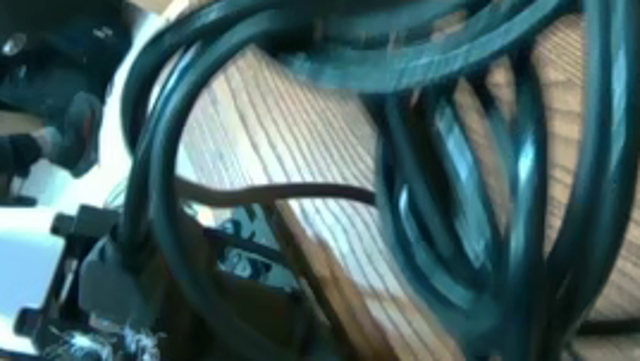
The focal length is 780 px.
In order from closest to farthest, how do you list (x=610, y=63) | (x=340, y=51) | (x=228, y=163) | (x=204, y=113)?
(x=610, y=63)
(x=340, y=51)
(x=228, y=163)
(x=204, y=113)

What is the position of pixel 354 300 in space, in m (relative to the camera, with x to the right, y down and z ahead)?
(0.023, 0.073, 0.497)

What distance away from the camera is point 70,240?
15.89 inches

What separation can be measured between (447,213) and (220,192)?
1.495ft

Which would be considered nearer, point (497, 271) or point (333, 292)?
point (497, 271)

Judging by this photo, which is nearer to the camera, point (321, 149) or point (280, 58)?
point (280, 58)

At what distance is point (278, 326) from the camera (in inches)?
18.17

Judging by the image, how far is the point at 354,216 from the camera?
529 millimetres

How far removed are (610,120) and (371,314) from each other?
39.2 cm

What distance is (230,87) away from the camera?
29.76 inches

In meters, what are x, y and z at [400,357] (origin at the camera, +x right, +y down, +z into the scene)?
(0.047, 0.099, 0.449)

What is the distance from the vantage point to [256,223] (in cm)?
58.1

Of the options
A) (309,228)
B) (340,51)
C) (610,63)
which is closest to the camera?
(610,63)

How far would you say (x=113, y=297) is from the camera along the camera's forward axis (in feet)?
1.268

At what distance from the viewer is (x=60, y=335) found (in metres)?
0.397

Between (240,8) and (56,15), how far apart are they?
2.5cm

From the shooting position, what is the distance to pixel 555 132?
41.3cm

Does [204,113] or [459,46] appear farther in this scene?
[204,113]

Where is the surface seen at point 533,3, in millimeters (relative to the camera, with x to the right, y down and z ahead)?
(29, -24, 102)

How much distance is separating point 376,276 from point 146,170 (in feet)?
1.182

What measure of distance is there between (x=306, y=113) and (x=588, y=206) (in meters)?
0.530

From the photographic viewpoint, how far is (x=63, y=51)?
11.007 ft

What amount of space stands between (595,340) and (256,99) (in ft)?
1.387
